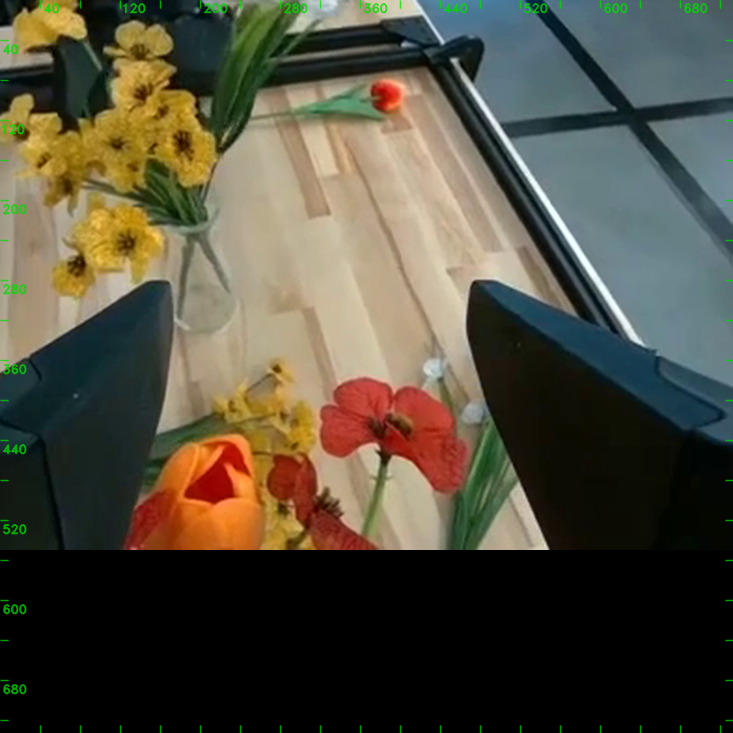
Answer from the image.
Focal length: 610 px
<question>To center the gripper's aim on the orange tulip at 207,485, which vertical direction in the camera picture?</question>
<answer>down</answer>
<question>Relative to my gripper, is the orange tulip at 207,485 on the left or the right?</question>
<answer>left</answer>
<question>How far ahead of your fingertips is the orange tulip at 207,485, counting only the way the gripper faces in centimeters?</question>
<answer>1.5</answer>
